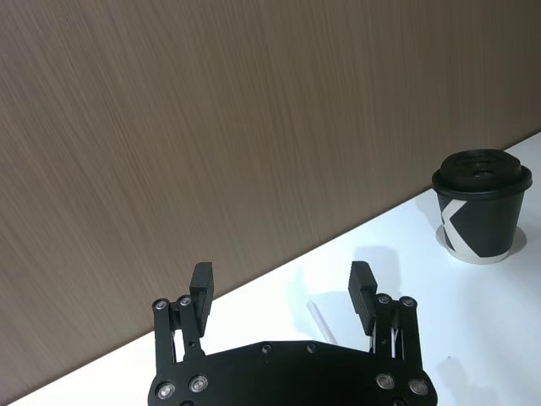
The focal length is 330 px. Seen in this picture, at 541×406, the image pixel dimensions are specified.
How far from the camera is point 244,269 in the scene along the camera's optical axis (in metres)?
0.44

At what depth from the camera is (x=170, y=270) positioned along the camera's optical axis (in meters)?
0.40

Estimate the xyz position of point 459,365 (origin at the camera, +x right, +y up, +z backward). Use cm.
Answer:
(15.8, -13.4, -27.3)

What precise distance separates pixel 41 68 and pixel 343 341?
0.38 meters

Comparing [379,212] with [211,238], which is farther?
[379,212]

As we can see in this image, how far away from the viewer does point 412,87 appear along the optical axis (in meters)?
0.48

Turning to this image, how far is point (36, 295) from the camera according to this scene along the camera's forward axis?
342 mm

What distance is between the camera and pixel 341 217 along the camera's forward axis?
1.609ft

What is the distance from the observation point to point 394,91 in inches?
18.33

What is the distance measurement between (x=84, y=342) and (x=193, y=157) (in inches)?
9.73

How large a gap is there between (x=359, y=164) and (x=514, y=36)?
1.150 feet

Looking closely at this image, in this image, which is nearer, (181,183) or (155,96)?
(155,96)

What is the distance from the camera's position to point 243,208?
0.42m

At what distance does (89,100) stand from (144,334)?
27.6 cm

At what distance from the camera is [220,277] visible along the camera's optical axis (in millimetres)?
430

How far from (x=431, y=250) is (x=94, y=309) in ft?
1.33

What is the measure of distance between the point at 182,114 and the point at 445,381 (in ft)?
1.13

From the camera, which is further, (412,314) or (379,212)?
(379,212)

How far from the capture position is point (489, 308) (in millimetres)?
314

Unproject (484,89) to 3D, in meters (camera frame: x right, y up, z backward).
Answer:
(0.356, 0.191, -0.544)

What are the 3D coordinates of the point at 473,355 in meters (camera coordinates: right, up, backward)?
(0.172, -0.127, -0.277)

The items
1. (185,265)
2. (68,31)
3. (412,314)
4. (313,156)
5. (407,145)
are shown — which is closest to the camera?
(412,314)

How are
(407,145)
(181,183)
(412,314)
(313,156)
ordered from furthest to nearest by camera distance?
1. (407,145)
2. (313,156)
3. (181,183)
4. (412,314)
